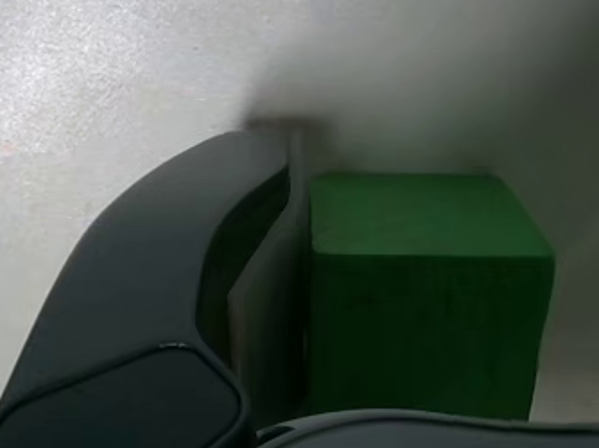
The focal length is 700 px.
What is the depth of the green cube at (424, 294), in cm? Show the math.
Physical span ~ 3.5 cm
Endpoints: (311, 291), (549, 299)
Span in pixels = sqrt((549 - 311)**2 + (299 - 291)**2) = 238 px
Distance from the camera = focal length * physical span / span in pixels = 700 * 3.5 / 238 = 10.3 cm
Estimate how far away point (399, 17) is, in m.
0.127
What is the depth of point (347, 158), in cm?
13.9
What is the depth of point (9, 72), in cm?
13.3
